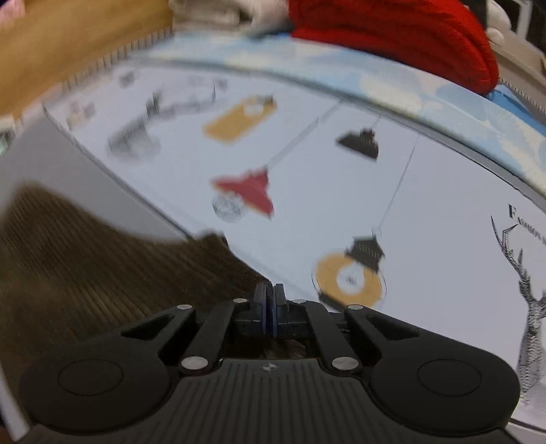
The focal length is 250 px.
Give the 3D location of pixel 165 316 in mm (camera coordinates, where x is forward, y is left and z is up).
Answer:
(84, 41, -31)

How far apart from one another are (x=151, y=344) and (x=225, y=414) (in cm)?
3.4

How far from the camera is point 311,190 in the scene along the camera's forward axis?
0.251 m

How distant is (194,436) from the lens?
0.112 feet

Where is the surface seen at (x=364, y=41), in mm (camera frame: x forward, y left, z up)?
(505, -232, 505)

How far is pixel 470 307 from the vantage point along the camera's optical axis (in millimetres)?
174

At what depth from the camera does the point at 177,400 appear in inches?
1.69

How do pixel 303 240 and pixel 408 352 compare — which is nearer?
pixel 408 352

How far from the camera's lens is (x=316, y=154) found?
279 millimetres

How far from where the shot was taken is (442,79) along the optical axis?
15.32 inches

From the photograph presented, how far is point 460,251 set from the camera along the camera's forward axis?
20.3 cm

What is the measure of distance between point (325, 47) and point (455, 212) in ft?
1.593

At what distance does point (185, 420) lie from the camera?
0.038 meters

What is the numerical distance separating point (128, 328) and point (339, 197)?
0.217 m

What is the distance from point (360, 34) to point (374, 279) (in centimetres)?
64.8

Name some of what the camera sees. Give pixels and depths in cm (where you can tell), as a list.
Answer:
- red blanket (392, 37): 44.4 cm
- wooden board (68, 44)
- pants (119, 266)

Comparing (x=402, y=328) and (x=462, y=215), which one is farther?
(x=462, y=215)
